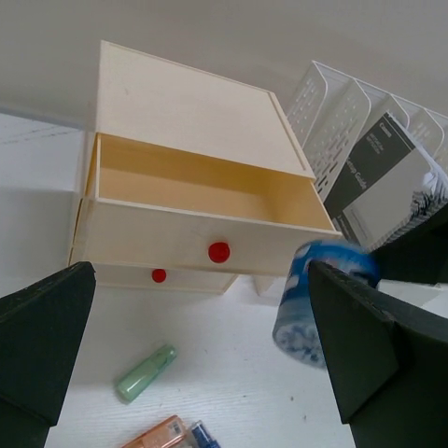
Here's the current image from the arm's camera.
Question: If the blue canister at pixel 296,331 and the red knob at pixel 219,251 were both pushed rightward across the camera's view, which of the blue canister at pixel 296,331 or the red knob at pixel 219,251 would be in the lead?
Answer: the blue canister

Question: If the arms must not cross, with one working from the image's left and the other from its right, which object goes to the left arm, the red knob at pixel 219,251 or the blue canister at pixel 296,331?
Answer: the red knob

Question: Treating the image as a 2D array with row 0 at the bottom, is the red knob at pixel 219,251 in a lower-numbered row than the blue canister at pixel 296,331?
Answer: no

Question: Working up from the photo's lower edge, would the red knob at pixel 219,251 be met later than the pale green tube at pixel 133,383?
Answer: yes

